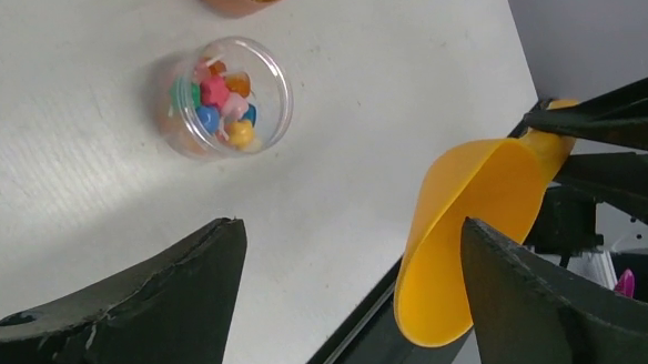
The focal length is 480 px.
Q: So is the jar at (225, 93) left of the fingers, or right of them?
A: Left
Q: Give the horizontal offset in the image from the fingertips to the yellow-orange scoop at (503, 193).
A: 7.1 cm right
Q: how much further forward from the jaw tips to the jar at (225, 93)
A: ~18.5 cm
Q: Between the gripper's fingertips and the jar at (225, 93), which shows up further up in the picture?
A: The jar at (225, 93)
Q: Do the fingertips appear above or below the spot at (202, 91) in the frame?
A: Below
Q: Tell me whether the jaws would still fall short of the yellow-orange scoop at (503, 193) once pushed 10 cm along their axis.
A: No
